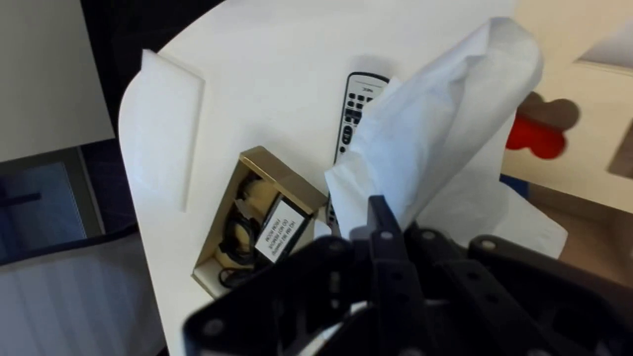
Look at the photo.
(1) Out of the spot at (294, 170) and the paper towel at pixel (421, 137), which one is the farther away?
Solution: The spot at (294, 170).
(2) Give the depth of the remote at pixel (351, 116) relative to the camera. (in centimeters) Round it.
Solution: Roughly 40 centimeters.
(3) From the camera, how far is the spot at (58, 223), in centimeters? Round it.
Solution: 219 centimeters or so.
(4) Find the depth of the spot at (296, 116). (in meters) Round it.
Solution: Approximately 0.45 meters.
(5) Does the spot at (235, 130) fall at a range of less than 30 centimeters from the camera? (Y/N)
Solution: N
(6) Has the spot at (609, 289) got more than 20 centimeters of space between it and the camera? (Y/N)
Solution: N
